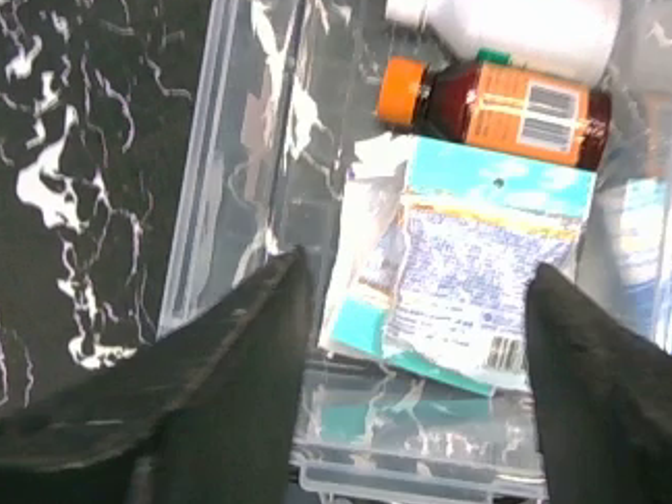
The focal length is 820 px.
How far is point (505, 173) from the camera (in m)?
0.345
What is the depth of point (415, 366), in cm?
35.1
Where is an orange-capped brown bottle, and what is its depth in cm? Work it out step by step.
Location: (482, 104)
Edge pixels: (381, 83), (607, 130)
Apparent size = √((607 − 381)² + (130 − 83)²) = 231 px
Actual size ≈ 9.8 cm
Depth = focal length × actual size / apparent size = 820 × 9.8 / 231 = 34.8 cm
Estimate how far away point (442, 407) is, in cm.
36.4
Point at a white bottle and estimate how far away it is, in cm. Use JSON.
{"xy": [554, 23], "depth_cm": 34.7}
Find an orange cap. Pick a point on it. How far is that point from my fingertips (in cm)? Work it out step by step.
Where the fingertips would meet: pixel (412, 277), depth ≈ 14.9 cm
Orange cap: pixel (403, 79), depth ≈ 35.3 cm
Forward = object depth − fingertip depth = 35.3 − 14.9 = 20.4 cm
Right of the fingertips ≈ -0.6 cm
Down from the fingertips ≈ -5.9 cm
Straight-line distance = √(forward² + right² + down²) = √(20.4² + (-0.6)² + (-5.9)²) = 21.2 cm
